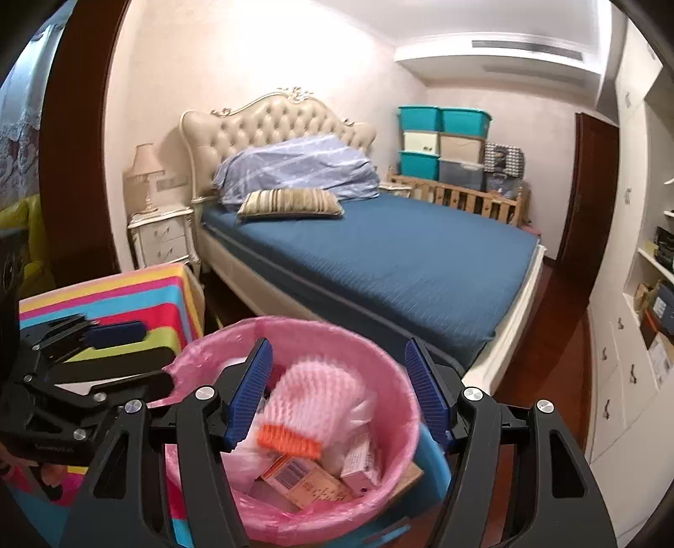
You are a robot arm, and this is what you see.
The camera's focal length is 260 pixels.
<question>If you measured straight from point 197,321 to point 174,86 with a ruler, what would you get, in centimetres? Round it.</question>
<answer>204 centimetres</answer>
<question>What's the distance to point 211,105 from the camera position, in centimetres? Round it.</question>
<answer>157 centimetres</answer>
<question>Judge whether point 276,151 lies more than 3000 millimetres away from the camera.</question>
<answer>nope</answer>
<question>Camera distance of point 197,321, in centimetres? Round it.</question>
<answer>49 centimetres</answer>
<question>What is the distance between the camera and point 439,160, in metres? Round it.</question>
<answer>2.79 metres</answer>
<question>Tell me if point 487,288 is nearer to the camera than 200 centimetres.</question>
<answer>yep</answer>
